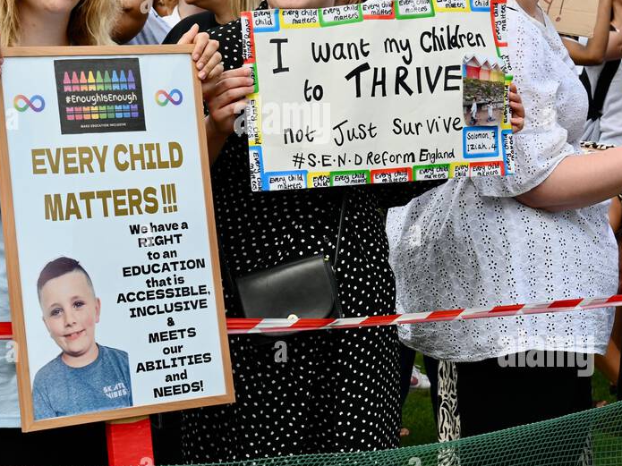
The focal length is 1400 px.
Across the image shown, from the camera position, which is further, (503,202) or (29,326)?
(503,202)

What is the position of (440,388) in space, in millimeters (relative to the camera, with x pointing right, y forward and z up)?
(384, 4182, -460)

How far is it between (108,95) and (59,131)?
5.7 inches

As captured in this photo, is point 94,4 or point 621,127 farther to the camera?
point 621,127

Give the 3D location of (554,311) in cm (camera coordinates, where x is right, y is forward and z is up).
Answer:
(64, 373, -21)

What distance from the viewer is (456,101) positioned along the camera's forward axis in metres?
3.50

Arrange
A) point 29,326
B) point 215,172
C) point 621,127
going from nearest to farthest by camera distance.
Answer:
point 29,326
point 215,172
point 621,127

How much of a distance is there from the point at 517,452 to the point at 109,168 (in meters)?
1.20

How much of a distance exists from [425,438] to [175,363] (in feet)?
11.4

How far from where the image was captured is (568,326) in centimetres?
375

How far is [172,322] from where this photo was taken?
3206mm

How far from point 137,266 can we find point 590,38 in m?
4.14

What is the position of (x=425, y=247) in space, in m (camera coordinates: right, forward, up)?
(0.32, 3.94, -0.04)

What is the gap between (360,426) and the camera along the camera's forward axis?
3566mm

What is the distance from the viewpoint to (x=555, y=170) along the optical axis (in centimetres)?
367

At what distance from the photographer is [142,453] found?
10.5 feet

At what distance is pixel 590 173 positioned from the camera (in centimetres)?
364

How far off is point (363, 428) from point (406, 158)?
2.28 feet

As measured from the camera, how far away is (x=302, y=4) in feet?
11.9

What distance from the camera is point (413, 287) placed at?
3.98 m

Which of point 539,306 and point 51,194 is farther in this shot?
point 539,306

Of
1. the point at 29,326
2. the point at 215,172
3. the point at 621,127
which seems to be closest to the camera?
the point at 29,326

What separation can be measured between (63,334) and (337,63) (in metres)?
0.96
